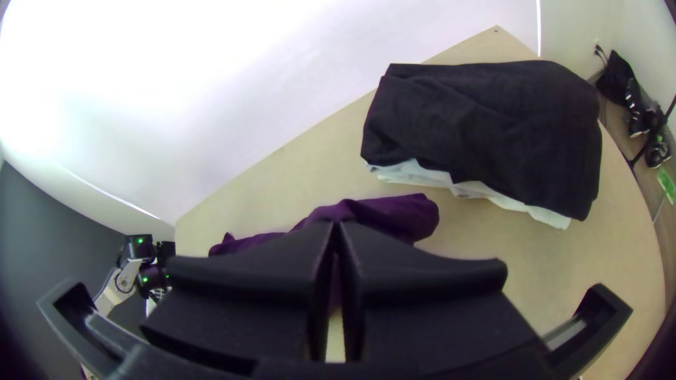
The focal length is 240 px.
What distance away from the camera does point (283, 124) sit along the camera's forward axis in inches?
27.73

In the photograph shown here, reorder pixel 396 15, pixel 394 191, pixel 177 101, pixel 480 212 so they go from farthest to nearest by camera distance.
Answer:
pixel 177 101 → pixel 396 15 → pixel 394 191 → pixel 480 212

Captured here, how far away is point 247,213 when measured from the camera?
55.6 centimetres

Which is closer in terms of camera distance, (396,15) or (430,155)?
(430,155)

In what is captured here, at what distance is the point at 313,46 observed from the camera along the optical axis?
0.528 m

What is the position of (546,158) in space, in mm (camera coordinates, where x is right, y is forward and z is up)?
(203, 172, 3)

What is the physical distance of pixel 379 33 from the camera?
52.5cm

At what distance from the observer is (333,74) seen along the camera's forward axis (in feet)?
1.969

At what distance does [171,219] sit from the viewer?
1.030 meters

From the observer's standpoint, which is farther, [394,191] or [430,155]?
[394,191]

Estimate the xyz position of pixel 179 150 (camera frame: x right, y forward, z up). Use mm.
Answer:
(-536, 688, 37)

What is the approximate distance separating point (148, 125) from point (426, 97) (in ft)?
2.495

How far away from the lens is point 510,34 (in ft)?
1.209

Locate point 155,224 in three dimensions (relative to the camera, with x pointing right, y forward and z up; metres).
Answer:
(-1.046, 1.063, -0.361)

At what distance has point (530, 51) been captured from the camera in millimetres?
327

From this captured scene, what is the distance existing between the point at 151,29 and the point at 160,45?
0.052 meters

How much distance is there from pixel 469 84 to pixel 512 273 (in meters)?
0.249

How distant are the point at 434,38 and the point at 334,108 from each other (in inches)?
13.77

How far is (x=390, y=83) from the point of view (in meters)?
0.338

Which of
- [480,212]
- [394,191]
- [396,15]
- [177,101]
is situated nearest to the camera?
[480,212]

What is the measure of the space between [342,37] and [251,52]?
8.60 inches

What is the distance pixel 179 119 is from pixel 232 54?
0.273 meters

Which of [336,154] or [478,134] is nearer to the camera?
[478,134]
